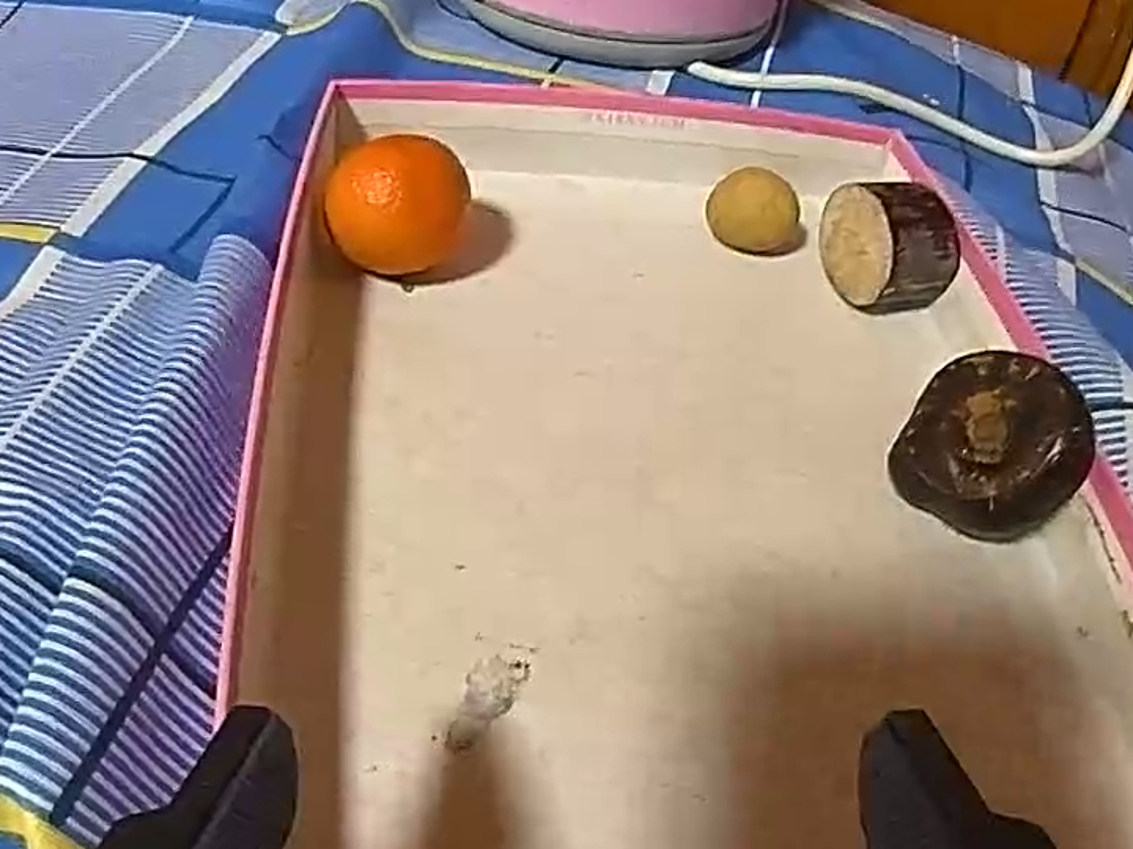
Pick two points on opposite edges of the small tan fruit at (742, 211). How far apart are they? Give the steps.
True size ~ 2.9 cm
Edges: (704, 211), (801, 211)
Apparent size = 801 - 704 = 97 px
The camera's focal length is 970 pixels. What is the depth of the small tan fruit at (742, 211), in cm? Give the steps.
Depth = focal length * true size / apparent size = 970 * 2.9 / 97 = 29.0 cm
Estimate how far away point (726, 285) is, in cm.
27.4
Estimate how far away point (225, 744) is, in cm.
10.0
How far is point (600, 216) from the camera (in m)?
0.287
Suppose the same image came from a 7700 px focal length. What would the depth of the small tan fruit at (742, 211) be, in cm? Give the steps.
Depth = focal length * true size / apparent size = 7700 * 2.9 / 97 = 230.2 cm
